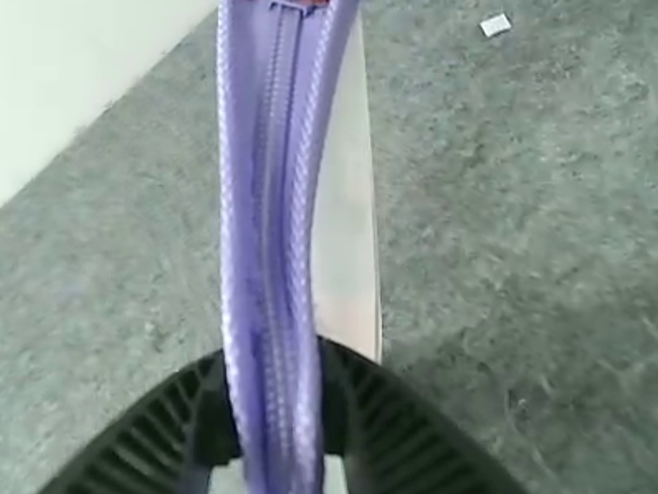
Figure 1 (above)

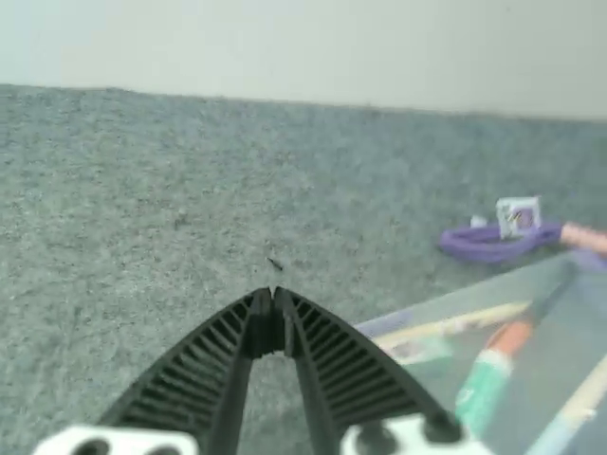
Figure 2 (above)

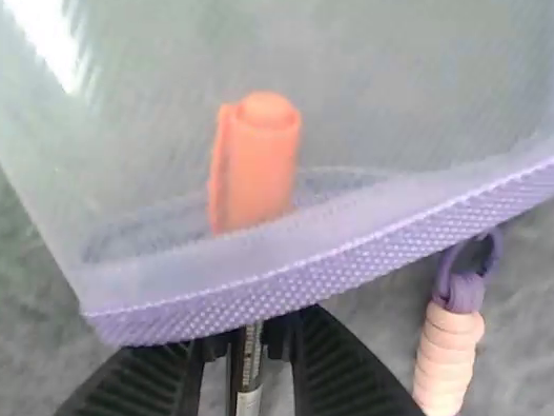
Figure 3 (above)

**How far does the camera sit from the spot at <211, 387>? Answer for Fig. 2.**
91 millimeters

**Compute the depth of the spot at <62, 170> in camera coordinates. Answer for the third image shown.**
122 millimeters

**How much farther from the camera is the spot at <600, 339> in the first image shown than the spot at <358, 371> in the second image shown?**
176 millimeters

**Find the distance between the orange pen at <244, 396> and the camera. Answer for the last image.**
132 millimeters

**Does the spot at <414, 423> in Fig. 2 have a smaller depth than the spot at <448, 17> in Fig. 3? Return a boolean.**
true

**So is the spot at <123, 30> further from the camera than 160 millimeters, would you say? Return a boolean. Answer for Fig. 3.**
false

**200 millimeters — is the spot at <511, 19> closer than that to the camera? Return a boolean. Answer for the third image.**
true

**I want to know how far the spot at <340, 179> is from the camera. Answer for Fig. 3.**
122 millimeters

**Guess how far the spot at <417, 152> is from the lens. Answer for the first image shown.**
314 millimeters

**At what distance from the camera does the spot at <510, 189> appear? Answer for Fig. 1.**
299 millimeters

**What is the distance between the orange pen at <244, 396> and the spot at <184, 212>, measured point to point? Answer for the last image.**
54 millimeters

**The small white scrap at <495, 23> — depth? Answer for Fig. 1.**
328 millimeters

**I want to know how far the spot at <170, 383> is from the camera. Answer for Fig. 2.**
91 millimeters

